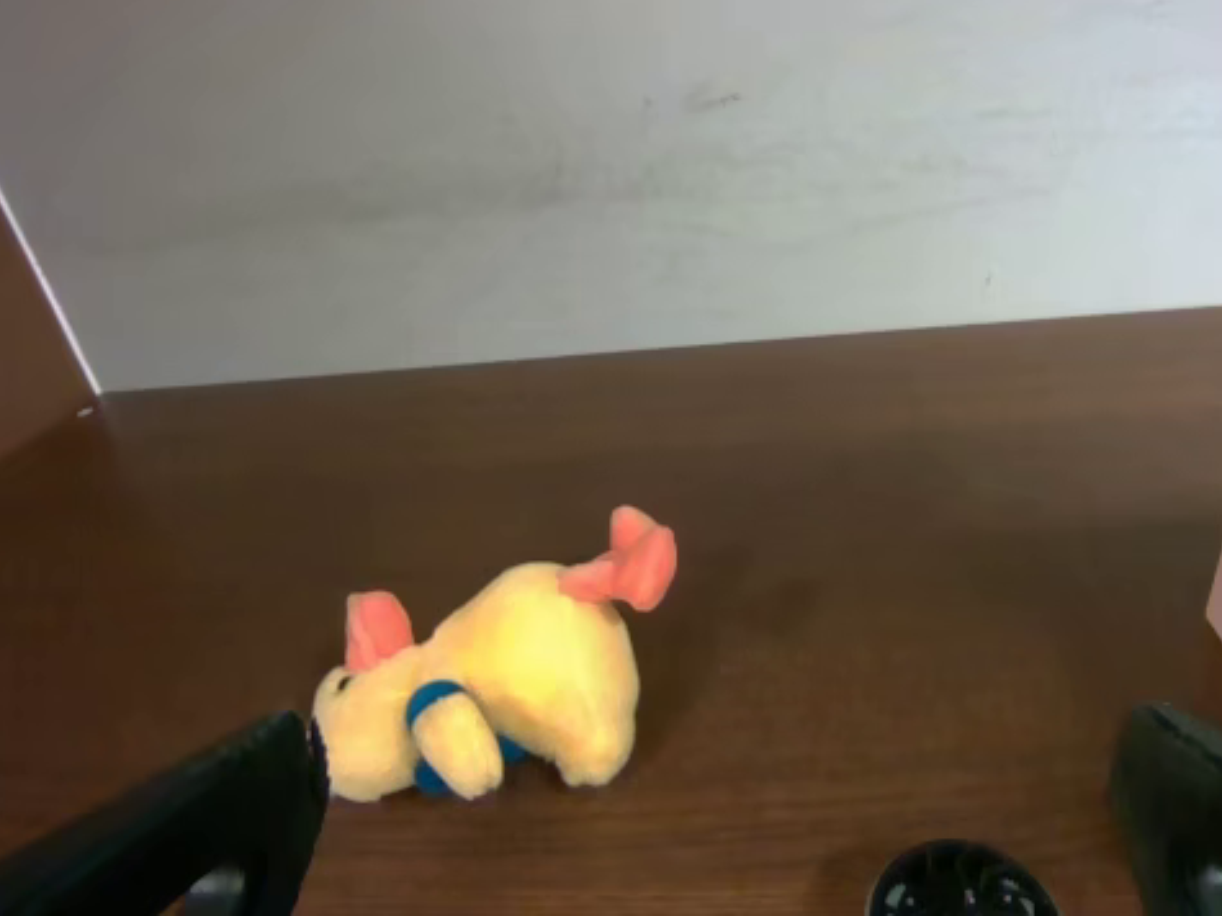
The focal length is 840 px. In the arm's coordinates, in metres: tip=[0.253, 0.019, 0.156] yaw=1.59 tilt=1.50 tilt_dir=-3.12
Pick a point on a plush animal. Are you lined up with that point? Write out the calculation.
Plush animal: at (518, 685)
Going straight down, the gripper lands: below the picture
Error right in the picture ≈ -0.081 m
Error up in the picture ≈ 0.141 m
Picture right, in the arm's axes = (cos(yaw), sin(yaw)) = (cos(1.59), sin(1.59)) = (-0.019, 1.000)
Picture up, in the arm's axes = (-sin(yaw), cos(yaw)) = (-1.000, -0.019)
Move = error right × picture right + error up × picture up = -0.081 × (-0.019, 1.000) + 0.141 × (-1.000, -0.019) = (-0.139, -0.084) m
New position = tip + move = (0.253, 0.019) + (-0.139, -0.084) = (0.114, -0.065) m
Length of the move = √((-0.139)² + (-0.084)²) = 0.162 m
Lined up (within 0.02 m)? 0.162 ≥ 0.02, so no
